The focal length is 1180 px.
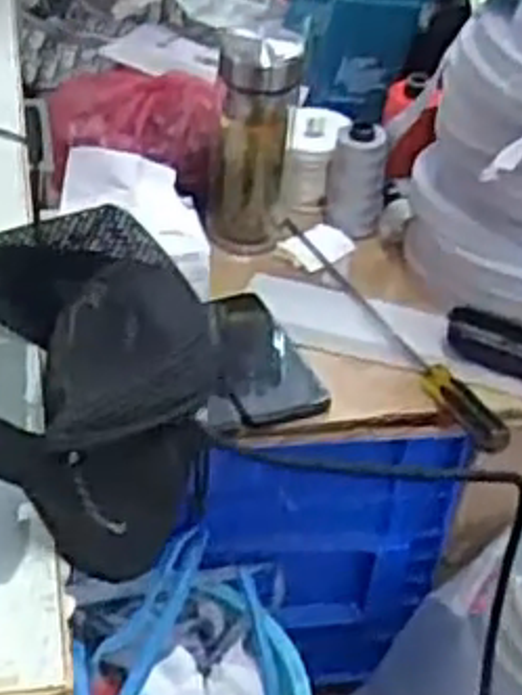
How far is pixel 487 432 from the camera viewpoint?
3.092 feet

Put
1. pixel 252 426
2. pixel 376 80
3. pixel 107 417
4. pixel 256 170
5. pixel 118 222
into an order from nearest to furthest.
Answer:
pixel 107 417
pixel 118 222
pixel 252 426
pixel 256 170
pixel 376 80

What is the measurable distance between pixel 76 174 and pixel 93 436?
0.542 m

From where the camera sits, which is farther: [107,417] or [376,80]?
[376,80]

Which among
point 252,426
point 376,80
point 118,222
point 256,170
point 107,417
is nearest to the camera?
point 107,417

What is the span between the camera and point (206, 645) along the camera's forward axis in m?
1.097

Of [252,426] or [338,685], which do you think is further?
[338,685]

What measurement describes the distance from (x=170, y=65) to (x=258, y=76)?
0.833 ft

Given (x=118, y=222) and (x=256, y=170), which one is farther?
(x=256, y=170)

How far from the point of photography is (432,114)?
1132 millimetres

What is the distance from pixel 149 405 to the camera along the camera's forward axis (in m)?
0.531

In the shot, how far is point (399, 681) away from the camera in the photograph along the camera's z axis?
1.227 metres

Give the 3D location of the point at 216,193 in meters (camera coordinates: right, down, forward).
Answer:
(-0.044, -0.154, 1.174)

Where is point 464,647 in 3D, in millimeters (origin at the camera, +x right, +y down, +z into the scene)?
(192, 285, 1157)

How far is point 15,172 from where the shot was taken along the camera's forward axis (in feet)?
2.561

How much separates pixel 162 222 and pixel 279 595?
392 mm

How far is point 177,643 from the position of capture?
1084 millimetres

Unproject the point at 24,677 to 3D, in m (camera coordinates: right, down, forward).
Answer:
(-0.097, 0.135, 0.489)

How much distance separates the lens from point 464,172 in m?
1.067

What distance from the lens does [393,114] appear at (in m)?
1.221

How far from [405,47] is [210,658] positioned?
646mm

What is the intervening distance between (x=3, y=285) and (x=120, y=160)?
418 millimetres

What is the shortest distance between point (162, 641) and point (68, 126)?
49.8cm
